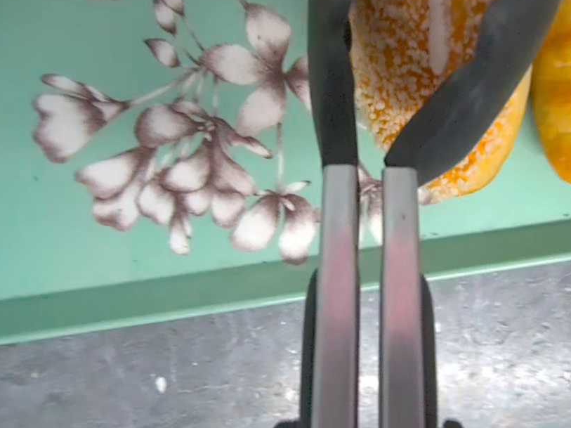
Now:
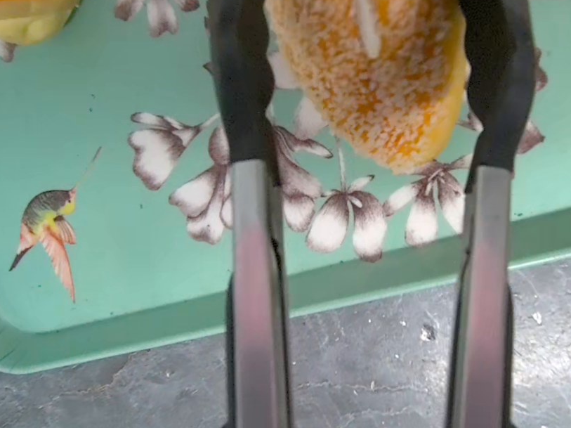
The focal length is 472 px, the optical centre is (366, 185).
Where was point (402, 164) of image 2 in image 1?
moved
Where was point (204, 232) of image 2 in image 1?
[112, 217]
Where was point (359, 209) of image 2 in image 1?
[291, 212]
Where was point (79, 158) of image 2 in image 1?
out of view
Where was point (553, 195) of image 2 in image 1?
[464, 221]
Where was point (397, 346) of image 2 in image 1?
hidden
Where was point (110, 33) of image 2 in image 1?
out of view
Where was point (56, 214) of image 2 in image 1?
out of view
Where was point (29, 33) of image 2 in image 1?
out of view
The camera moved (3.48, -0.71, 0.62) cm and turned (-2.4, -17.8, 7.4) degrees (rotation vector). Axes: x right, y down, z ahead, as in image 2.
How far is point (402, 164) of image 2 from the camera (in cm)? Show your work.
Same point in image 1: it moved, so can't triangulate
Depth by eye: about 14.3 cm
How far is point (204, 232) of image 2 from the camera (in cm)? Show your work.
Same point in image 1: (112, 217)
Lens distortion: small
Corrected for the turn = (112, 217) rotated by (2.4, 17.8, -7.4) degrees = (283, 215)
Parallax in x = 283 - 204 = 79 px
Pixels from centre = 283 - 366 = -83 px
Depth = (focal length * move right - pixels from centre * move ahead) / parallax = (472 * 3.48 - (-83) * 0.62) / 79 = (1642.56 - (-51.46)) / 79 = 1694.02 / 79 = 21.4 cm
